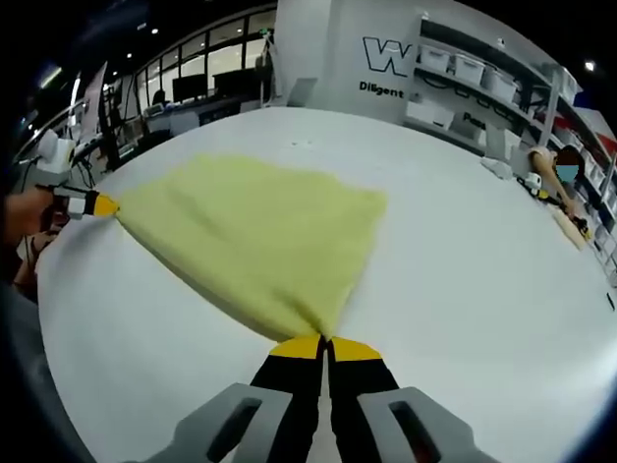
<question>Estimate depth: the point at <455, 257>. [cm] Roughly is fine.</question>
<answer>about 19 cm</answer>
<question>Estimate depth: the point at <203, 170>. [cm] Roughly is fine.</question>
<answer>about 29 cm</answer>
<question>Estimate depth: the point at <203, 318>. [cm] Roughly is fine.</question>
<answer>about 13 cm</answer>
